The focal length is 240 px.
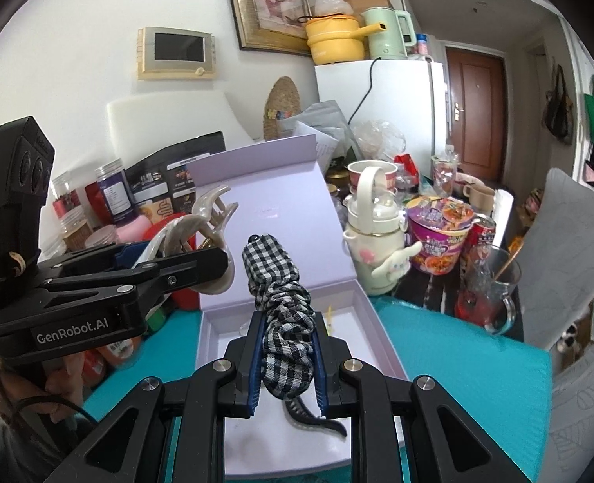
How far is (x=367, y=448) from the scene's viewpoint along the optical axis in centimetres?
4.1

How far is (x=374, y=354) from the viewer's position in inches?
10.61

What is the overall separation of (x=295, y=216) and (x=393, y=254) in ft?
0.507

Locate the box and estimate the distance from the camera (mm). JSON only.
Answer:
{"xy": [375, 328], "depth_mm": 268}

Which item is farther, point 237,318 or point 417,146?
point 417,146

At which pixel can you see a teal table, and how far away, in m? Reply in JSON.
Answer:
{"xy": [468, 364], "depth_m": 0.220}

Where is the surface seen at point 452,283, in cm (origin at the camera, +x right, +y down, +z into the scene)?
(28.1, 7.2, 36.7)

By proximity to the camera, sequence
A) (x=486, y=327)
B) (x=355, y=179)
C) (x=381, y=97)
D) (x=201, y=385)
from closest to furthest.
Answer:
(x=201, y=385)
(x=486, y=327)
(x=355, y=179)
(x=381, y=97)

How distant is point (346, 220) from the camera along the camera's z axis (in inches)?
14.38

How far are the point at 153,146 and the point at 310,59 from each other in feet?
2.796

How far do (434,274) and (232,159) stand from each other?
0.409 meters

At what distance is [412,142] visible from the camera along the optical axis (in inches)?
30.30

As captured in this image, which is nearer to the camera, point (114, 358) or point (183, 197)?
point (114, 358)

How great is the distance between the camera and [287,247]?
0.341 meters

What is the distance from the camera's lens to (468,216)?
1.120 ft

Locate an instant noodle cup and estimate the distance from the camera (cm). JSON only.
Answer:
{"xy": [441, 234], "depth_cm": 33.7}

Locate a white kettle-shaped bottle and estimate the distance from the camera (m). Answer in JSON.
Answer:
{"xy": [375, 238], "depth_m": 0.313}

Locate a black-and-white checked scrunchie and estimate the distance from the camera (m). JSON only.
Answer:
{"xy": [282, 305], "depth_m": 0.105}

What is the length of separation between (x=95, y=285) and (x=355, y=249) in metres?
0.307

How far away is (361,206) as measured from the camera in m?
0.292

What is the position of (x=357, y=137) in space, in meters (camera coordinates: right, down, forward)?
(0.165, -0.281, 0.597)

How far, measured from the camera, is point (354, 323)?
321mm
